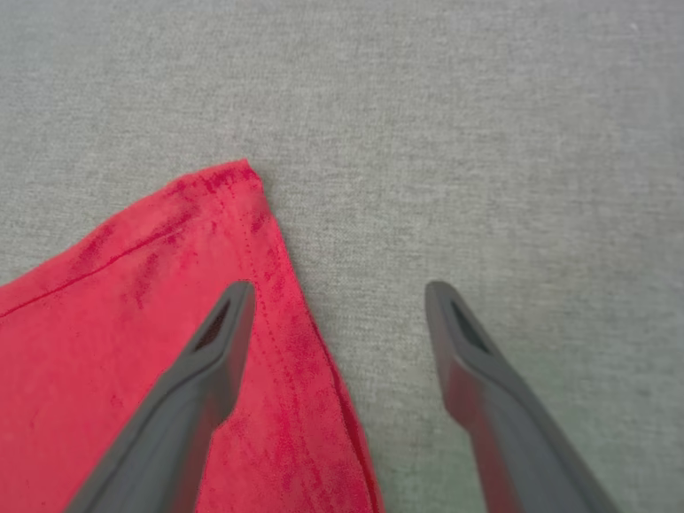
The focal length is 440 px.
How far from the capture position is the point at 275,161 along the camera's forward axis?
16.6 centimetres

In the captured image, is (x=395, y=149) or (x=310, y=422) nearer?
(x=310, y=422)

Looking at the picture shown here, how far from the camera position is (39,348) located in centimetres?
14.7

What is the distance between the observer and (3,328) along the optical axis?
0.153 meters

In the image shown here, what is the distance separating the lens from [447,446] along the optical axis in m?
0.121

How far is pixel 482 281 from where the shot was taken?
138 millimetres

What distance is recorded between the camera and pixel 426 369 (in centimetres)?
12.9

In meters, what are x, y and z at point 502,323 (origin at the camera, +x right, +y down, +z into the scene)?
(0.049, 0.020, 0.132)

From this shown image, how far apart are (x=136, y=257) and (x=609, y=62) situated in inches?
7.53

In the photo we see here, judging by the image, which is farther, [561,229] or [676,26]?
[676,26]

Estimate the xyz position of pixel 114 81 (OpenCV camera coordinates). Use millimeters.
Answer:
(-104, -80, 198)

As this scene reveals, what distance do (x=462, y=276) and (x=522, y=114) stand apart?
2.70 inches

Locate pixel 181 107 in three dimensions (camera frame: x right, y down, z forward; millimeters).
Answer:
(-68, -64, 185)

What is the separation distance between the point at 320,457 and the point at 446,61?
0.154 metres

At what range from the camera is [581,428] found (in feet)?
0.391

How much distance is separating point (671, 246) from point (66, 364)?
20.1 centimetres

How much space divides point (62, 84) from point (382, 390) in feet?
0.666

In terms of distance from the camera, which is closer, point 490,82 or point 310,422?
point 310,422

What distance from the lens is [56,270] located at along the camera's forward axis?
0.517ft

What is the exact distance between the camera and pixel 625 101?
0.520 ft

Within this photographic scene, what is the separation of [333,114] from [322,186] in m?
0.033
